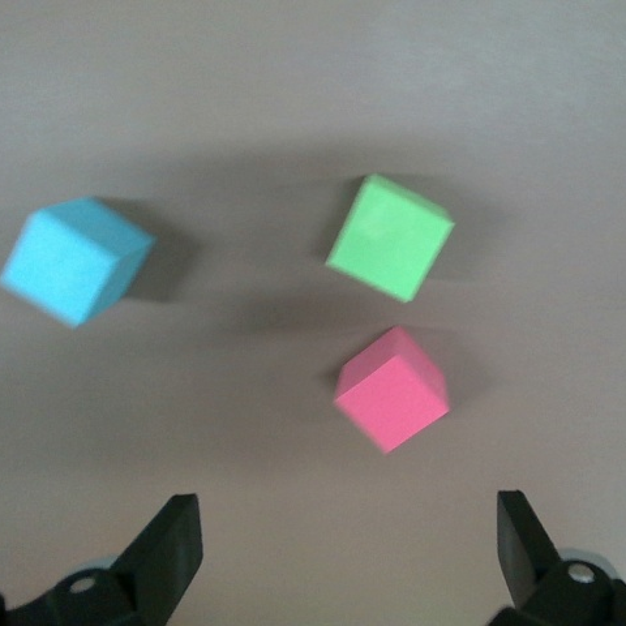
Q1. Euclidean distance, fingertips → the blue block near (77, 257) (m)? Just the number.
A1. 0.286

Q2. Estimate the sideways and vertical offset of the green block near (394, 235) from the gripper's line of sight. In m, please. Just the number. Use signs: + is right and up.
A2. +0.020, +0.092

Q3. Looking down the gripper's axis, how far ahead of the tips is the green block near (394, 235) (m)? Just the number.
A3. 0.191

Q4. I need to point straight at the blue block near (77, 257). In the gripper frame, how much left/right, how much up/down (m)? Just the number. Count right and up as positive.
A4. -0.198, +0.078

